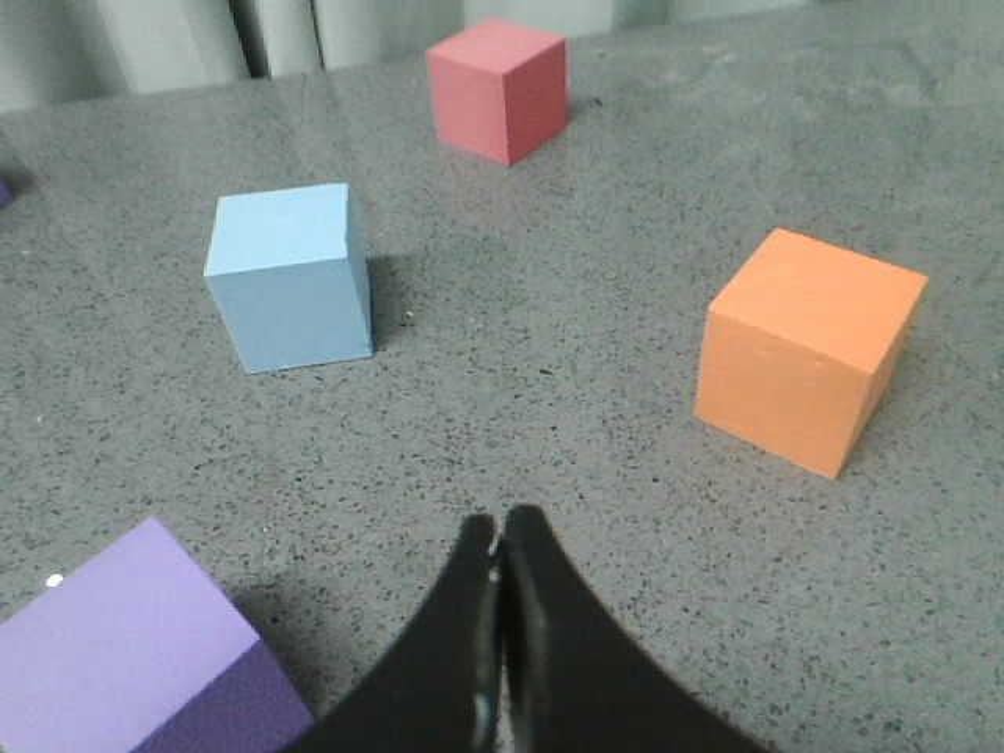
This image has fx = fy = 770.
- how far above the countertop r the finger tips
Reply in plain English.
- I'd estimate 14.9cm.
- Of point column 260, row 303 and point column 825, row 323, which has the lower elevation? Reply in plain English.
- It's point column 260, row 303.
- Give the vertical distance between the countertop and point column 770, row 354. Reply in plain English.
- It's 5.2cm up.
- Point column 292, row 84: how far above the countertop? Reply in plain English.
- Its height is 0.0cm.
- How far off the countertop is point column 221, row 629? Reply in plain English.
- It's 6.0cm up.
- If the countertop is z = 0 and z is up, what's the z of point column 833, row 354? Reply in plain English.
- Its height is 6.1cm.
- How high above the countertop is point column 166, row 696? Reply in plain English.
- Its height is 6.0cm.
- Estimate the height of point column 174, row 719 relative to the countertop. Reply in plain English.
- Its height is 5.8cm.
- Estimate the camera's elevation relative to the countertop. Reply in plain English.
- The camera is at 25.4cm.
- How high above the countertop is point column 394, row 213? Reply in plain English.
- It's 0.0cm up.
